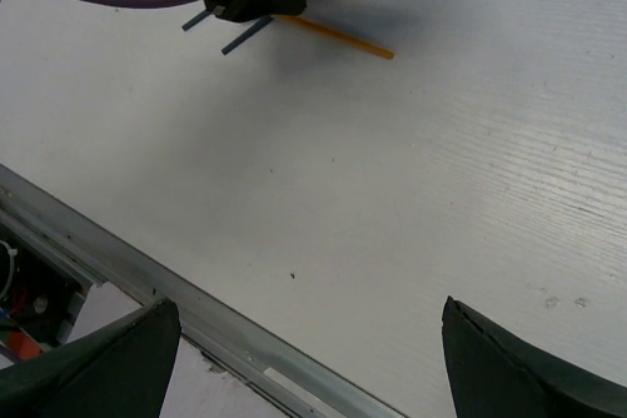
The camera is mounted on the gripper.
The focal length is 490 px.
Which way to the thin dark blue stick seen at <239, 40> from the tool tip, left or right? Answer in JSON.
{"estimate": "left"}
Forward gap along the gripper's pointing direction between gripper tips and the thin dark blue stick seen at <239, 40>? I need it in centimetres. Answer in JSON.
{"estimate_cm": 32.8}
